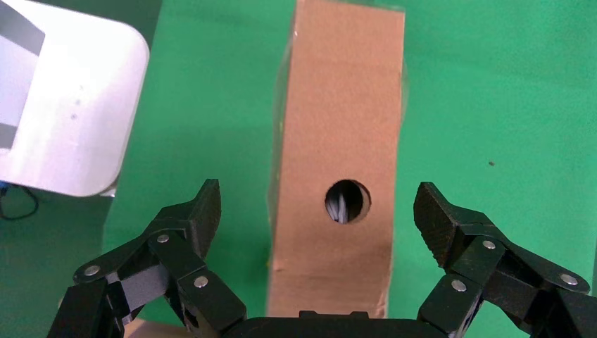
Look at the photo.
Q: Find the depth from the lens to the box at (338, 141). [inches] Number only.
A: 5.1
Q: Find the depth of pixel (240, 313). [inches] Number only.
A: 2.9
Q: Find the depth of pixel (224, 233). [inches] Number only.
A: 14.4
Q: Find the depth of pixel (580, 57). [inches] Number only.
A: 14.9
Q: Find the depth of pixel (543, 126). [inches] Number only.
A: 14.6
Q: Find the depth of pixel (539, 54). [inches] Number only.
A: 14.9
